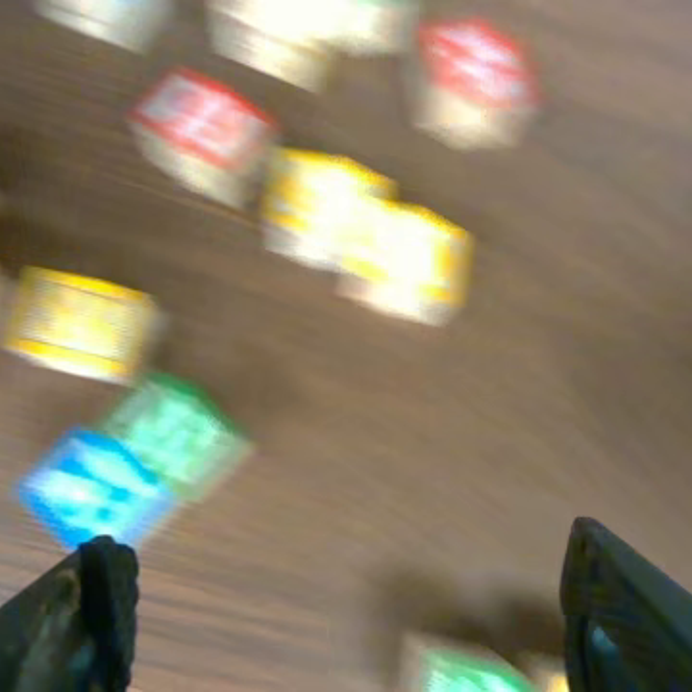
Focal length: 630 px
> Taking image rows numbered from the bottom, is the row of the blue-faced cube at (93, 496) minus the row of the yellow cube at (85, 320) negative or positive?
Negative.
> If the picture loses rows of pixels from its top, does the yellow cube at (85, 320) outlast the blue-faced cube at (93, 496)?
No.
